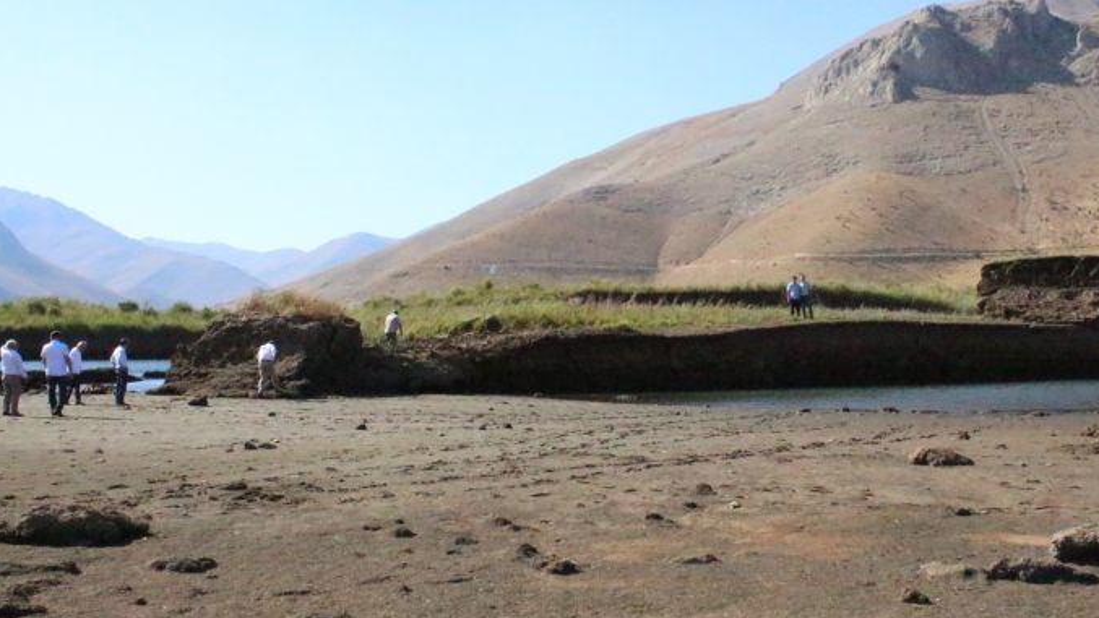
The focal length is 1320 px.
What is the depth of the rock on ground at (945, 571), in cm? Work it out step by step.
Edges: (919, 570), (977, 570)
Real size ≈ 34.2 cm
Apparent size = 977 - 919 = 58 px
Distance from the camera = focal length * real size / apparent size = 1320 * 34.2 / 58 = 778.3 cm
